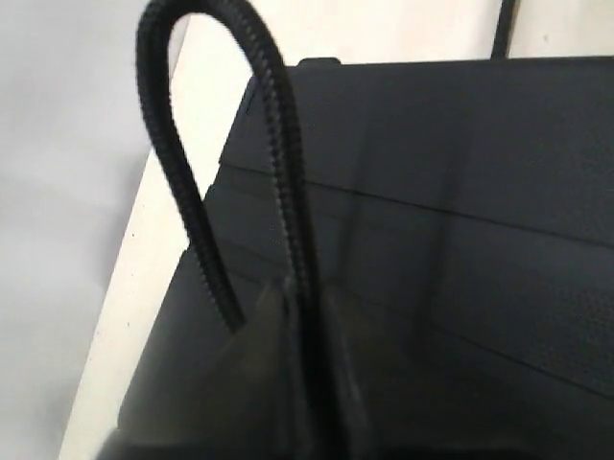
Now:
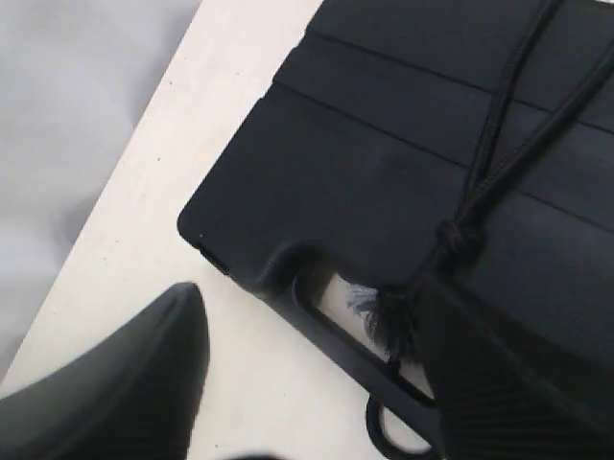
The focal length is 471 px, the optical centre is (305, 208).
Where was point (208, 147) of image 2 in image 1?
hidden
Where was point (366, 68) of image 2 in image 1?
[282, 197]
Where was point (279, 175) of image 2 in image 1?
[208, 349]
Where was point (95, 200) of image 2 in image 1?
[76, 381]
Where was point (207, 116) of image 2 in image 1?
[168, 265]
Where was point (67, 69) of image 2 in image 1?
[15, 256]
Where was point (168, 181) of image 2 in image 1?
[138, 348]
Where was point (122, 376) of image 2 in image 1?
on the gripper
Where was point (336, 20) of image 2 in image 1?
[246, 148]
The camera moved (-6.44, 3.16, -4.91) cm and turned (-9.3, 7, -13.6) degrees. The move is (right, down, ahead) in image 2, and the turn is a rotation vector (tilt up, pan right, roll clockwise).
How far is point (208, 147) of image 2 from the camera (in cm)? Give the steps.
Match in image 1: hidden, so can't triangulate
Estimated depth ~ 37.5 cm
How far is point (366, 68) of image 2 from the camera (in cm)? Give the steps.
Match in image 1: (282, 197)
Lens distortion: small
Without the rotation = (282, 197) rotated by (9.3, -7, 13.6) degrees = (236, 107)
Parallax in x = 236 - 366 = -130 px
Pixels from centre = 236 - 305 = -69 px
Depth = (focal length * move right - pixels from centre * move ahead) / parallax = (471 * (-6.44) - (-69) * (-4.91)) / (-130) = (-3033.24 - 338.79) / (-130) = -3372.03 / (-130) = 25.9 cm
